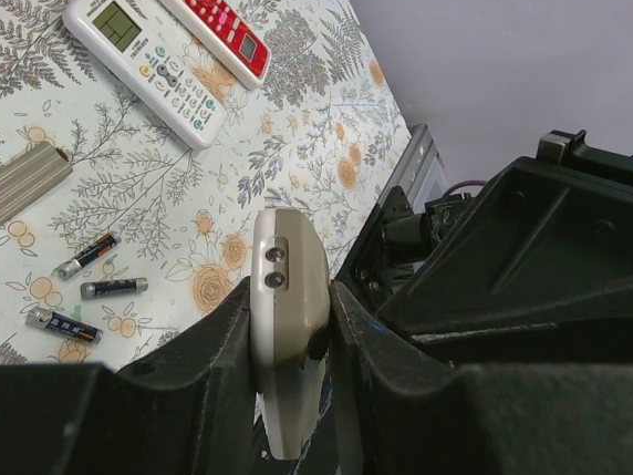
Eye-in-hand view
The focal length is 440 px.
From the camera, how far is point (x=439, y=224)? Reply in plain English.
The camera sees point (x=439, y=224) at a depth of 20.1 inches.
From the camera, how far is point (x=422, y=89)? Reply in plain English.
The camera sees point (x=422, y=89) at a depth of 28.8 inches.
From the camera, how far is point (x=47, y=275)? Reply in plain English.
The camera sees point (x=47, y=275) at a depth of 9.9 inches.
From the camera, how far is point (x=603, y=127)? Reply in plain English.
The camera sees point (x=603, y=127) at a depth of 26.3 inches.
